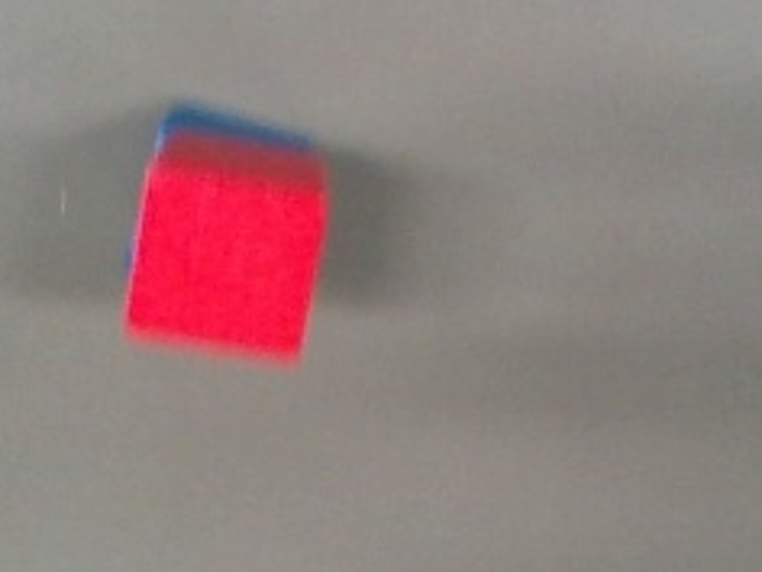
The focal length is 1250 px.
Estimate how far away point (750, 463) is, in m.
0.481
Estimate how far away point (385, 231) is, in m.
0.442
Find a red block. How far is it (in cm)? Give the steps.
Pixel: (234, 247)
Endpoints: (135, 219), (324, 249)
Size in pixels = √((324 - 135)² + (249 - 219)²) = 191 px
Actual size ≈ 5.3 cm
Depth = focal length × actual size / size in pixels = 1250 × 5.3 / 191 = 34.7 cm
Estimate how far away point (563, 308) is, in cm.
45.6
